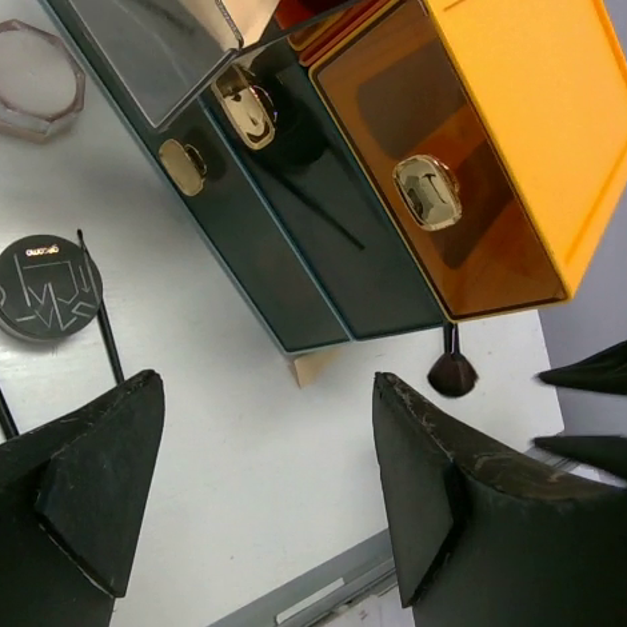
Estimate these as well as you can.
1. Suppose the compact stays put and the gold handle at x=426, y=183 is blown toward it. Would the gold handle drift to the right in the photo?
No.
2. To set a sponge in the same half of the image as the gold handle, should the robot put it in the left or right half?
Right.
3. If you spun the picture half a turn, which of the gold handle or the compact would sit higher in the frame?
The compact.
